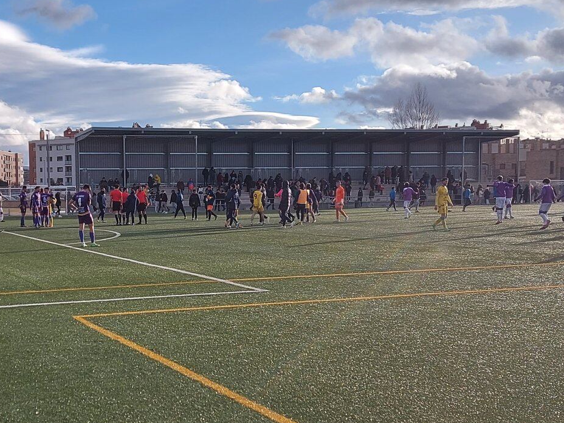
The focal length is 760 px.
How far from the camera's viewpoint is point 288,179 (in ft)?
211

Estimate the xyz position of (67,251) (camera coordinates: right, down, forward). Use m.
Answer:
(-5.98, 1.11, 20.69)

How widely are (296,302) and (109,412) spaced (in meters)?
5.96

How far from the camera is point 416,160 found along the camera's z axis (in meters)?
71.3

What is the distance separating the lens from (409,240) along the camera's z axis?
78.6 feet

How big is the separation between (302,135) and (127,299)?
55273mm

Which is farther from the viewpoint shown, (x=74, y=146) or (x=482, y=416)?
(x=74, y=146)

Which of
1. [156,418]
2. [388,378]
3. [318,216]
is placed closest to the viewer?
[156,418]

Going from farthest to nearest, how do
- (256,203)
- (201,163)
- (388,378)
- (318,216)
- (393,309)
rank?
1. (201,163)
2. (318,216)
3. (256,203)
4. (393,309)
5. (388,378)

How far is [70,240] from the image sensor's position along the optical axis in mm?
25010

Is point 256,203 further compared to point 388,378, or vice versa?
point 256,203

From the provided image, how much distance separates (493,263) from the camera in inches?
689

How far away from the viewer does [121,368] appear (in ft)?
23.4

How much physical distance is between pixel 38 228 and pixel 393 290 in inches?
969

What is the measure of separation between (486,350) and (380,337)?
1.16 metres

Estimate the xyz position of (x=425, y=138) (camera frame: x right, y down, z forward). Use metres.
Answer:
(12.30, -6.31, 70.67)

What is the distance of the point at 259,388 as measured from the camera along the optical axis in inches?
258

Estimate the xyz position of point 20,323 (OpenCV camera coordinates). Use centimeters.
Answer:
(-336, 145, 941)

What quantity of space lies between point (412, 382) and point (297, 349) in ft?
5.16

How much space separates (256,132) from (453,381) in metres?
58.4

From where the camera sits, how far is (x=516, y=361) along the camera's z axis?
7.85 m

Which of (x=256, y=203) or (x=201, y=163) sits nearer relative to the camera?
(x=256, y=203)

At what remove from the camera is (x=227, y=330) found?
9.17m
